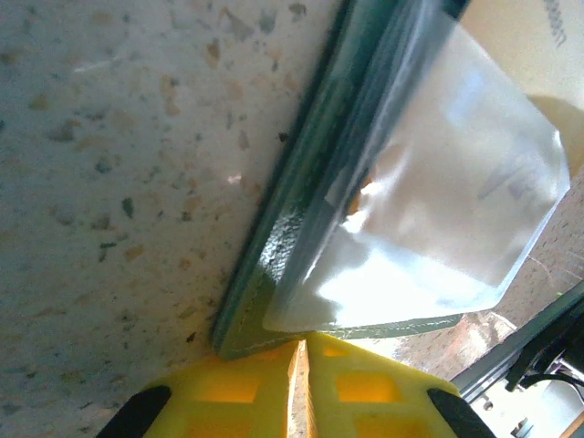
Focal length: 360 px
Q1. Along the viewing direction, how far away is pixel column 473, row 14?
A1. I'd estimate 6.7 cm.

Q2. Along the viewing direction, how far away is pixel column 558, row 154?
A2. I'd estimate 12.5 cm.

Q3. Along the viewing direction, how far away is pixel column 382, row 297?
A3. I'd estimate 9.7 cm.

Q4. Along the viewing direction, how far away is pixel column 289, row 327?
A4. I'd estimate 8.0 cm.

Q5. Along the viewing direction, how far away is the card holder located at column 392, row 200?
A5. I'd estimate 7.7 cm.

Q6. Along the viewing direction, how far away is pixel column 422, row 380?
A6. I'd estimate 6.4 cm.

